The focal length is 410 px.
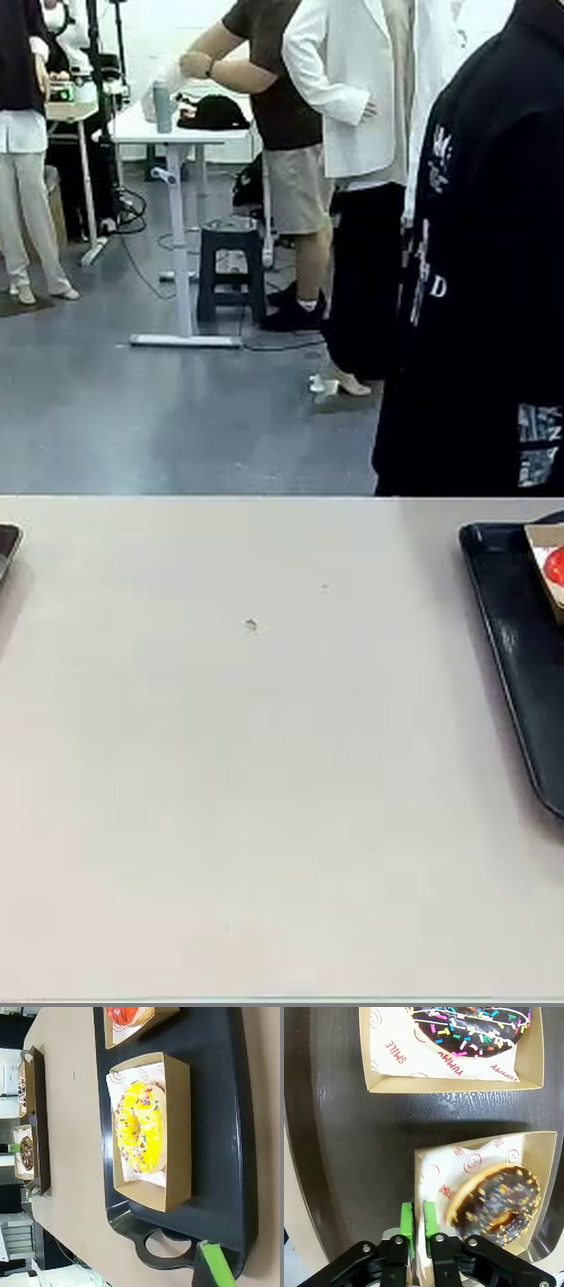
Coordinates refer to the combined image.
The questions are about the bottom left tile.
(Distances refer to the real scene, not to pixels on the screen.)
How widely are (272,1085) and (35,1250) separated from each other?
78.32 inches

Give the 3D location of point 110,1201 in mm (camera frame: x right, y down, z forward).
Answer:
(-39, 73, 539)

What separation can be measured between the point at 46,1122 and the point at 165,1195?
67.7cm

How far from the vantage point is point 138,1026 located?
1.352ft

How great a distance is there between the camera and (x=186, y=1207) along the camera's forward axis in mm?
406

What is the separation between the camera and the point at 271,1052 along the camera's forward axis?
287 mm

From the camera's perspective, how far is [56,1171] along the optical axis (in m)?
0.928

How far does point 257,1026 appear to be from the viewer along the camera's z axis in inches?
11.72

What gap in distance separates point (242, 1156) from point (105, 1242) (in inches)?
15.93

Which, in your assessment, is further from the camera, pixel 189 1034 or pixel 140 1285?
pixel 140 1285

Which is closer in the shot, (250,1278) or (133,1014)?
(250,1278)

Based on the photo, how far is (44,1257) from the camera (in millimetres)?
1842

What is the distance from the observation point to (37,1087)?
1.003m

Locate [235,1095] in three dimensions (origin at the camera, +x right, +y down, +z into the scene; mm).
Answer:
(70, -37, 291)

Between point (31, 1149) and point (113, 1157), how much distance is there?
1.912 feet

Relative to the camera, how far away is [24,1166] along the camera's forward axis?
1062 mm

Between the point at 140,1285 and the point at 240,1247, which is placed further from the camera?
the point at 140,1285
